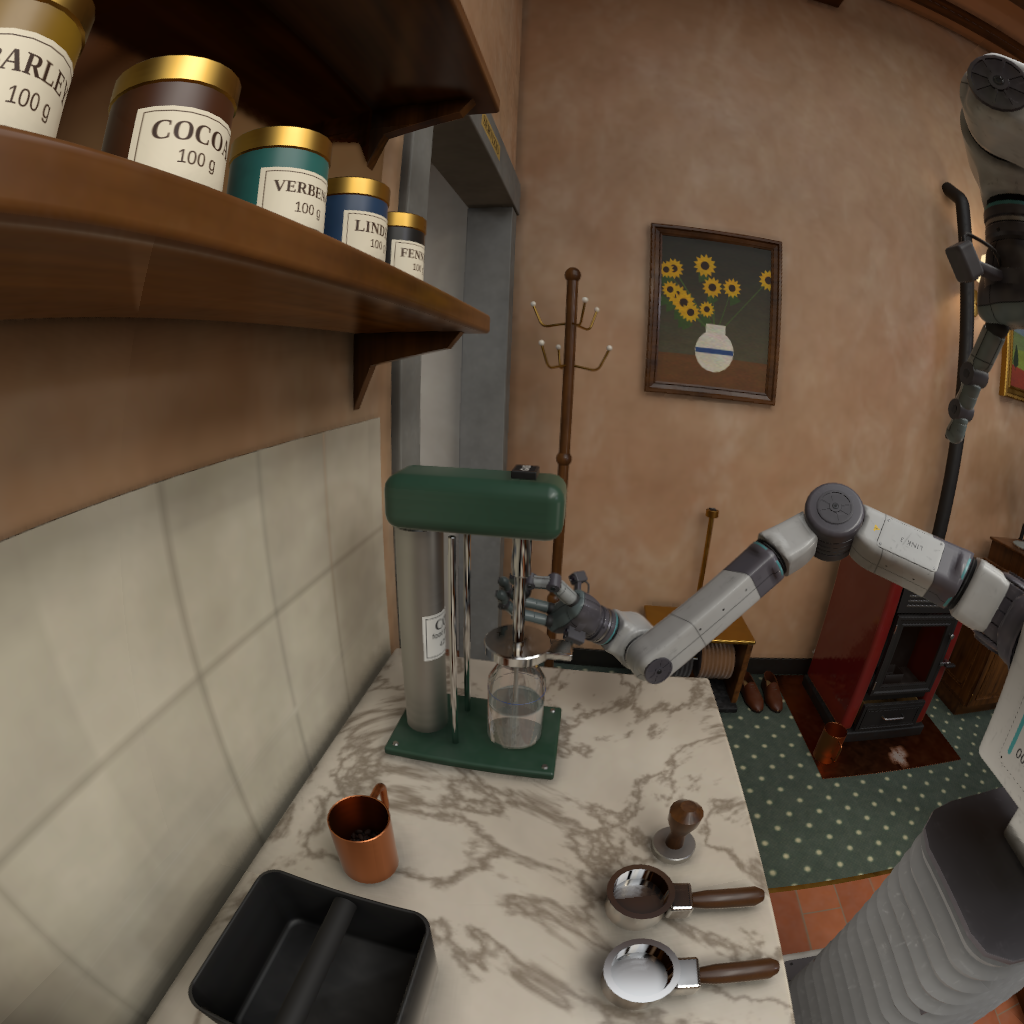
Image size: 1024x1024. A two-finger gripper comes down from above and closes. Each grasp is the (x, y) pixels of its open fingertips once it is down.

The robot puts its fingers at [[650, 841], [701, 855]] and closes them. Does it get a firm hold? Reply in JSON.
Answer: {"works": false, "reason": "misses"}

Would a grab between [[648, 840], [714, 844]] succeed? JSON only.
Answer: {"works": false, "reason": "slips"}

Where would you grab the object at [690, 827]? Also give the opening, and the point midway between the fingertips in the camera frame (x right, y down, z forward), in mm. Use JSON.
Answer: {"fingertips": [[658, 816], [706, 831]], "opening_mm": 62, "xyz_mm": [200, 368, 485]}

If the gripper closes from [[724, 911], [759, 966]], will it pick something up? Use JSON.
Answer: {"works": false, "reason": "finger_hits_object"}

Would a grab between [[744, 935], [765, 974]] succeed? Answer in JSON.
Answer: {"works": false, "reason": "finger_hits_object"}

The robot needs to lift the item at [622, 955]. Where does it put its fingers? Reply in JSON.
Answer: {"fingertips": [[677, 1010], [689, 950]]}

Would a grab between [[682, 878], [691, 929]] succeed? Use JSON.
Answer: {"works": true}

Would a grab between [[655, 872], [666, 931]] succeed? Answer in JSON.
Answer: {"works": true}

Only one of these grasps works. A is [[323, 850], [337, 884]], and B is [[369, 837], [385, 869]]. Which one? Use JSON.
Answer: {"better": "B", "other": "slips"}

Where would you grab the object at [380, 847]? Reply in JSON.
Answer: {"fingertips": [[330, 858], [405, 841]]}

